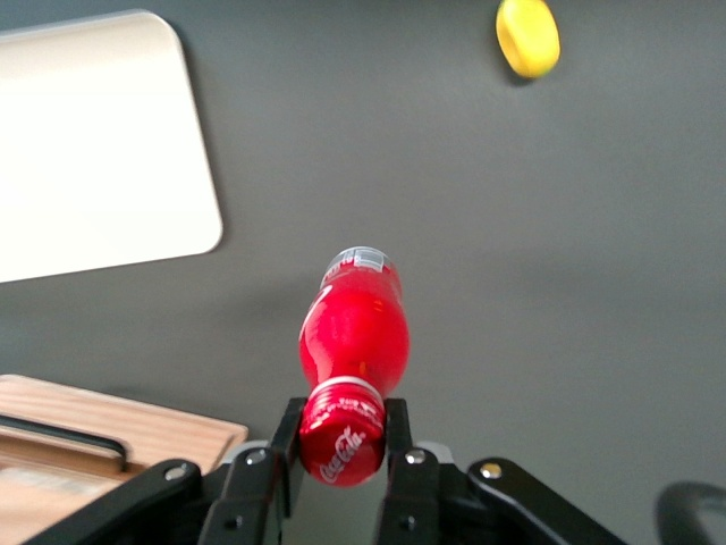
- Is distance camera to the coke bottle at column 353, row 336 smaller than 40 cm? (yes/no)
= yes
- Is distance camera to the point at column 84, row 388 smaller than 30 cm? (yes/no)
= no
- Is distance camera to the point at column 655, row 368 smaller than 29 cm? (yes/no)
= no
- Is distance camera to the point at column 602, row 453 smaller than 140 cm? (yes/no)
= yes
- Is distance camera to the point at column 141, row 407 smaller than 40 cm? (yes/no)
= no
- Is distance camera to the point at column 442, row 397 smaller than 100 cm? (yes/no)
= yes
